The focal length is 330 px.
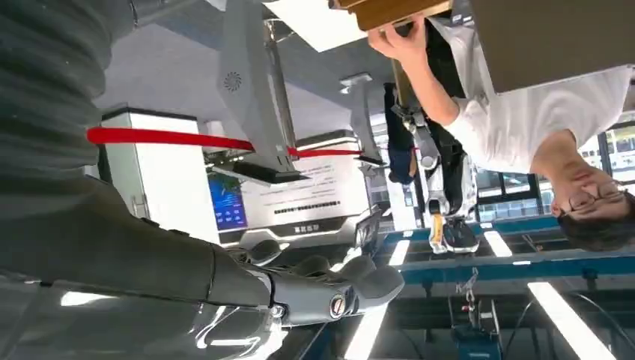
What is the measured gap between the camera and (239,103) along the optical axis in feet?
5.13

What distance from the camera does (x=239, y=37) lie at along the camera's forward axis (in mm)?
1532
